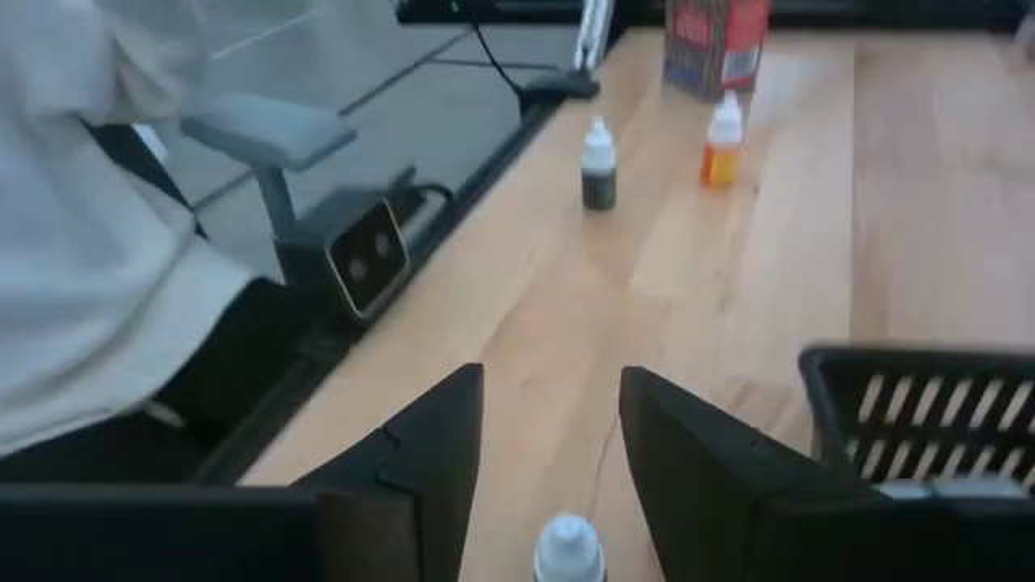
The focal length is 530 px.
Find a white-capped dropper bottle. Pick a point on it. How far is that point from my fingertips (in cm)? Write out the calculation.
Where the fingertips would meet: at (564, 384), depth: about 10.9 cm
White-capped dropper bottle: at (568, 547), depth: about 11.9 cm
Forward = object depth - fingertip depth = 11.9 - 10.9 = 1.0 cm
Right of the fingertips: about 0.2 cm
Down from the fingertips: about 3.9 cm
Straight-line distance = sqrt(forward^2 + right^2 + down^2) = sqrt(1.0^2 + 0.2^2 + 3.9^2) = 4.0 cm
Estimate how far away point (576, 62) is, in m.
0.457
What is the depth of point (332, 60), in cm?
290.1
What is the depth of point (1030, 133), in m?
0.299
